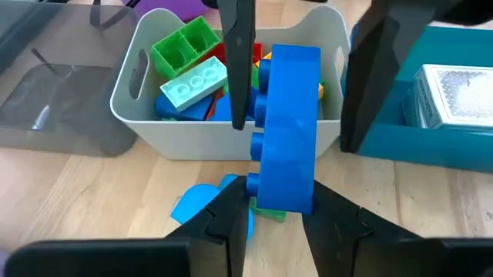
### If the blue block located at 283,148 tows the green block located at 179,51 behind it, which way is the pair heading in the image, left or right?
Right.

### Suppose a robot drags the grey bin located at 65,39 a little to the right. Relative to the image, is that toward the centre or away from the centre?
Toward the centre.

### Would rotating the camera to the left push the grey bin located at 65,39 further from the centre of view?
No.

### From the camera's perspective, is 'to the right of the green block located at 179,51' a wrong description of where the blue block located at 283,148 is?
No.

